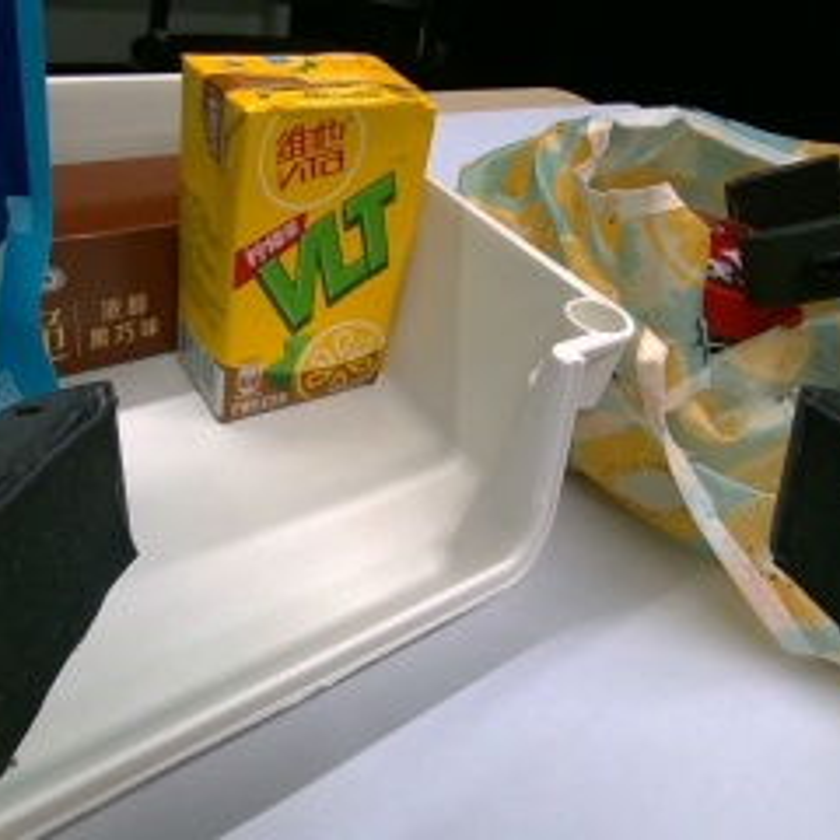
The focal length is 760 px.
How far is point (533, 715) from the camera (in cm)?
20.0
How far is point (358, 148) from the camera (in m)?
0.218
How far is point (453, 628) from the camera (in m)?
0.216
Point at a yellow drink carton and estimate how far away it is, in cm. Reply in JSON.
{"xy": [306, 225], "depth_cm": 22.5}
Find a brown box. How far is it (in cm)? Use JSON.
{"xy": [113, 264], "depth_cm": 24.4}
